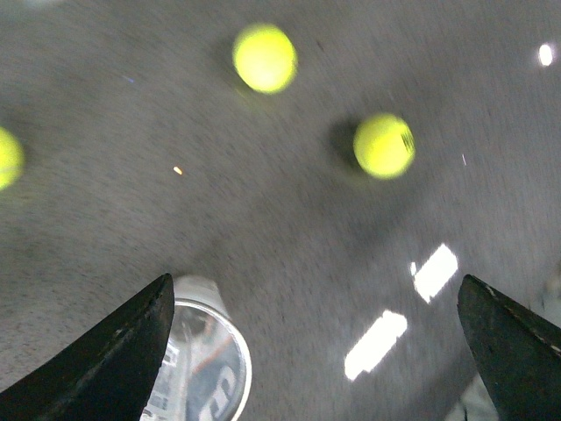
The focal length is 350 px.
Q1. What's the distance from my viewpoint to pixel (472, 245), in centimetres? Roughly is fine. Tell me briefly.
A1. The range from the camera to pixel (472, 245) is 48cm.

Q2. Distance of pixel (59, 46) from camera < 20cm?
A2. No

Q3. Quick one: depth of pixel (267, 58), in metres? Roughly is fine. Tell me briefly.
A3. Relative to the camera, pixel (267, 58) sits at a depth of 0.39m.

